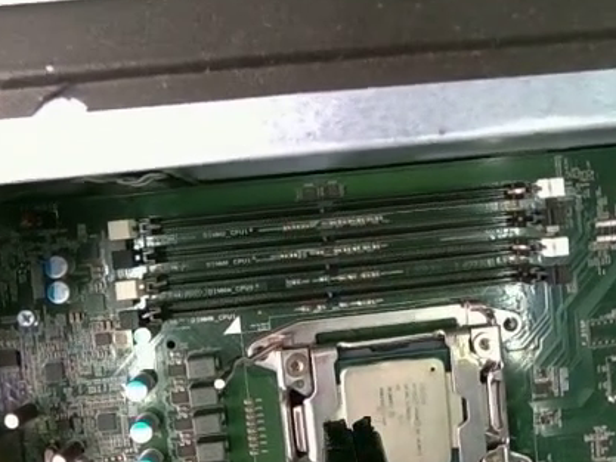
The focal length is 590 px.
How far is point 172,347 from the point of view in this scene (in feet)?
0.696

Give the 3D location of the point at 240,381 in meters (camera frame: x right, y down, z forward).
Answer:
(-0.025, 0.055, 0.214)

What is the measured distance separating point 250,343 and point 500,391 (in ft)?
0.307

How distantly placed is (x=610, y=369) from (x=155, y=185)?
0.605ft

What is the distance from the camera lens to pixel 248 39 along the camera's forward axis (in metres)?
0.063

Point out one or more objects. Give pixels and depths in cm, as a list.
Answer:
- cpu cover [486, 374]: 21.2 cm

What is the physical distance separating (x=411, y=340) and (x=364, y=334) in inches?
0.68

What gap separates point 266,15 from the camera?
0.063 meters

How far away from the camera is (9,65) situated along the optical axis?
62mm

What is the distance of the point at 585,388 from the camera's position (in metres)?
0.220

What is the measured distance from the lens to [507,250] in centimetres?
21.4

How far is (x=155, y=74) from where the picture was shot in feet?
0.208

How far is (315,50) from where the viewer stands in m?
0.063

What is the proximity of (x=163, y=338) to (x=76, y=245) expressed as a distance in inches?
1.80

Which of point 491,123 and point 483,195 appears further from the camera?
point 483,195

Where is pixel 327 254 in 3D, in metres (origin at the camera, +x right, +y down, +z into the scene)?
(0.007, 0.009, 0.213)

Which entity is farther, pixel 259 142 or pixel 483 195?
pixel 483 195
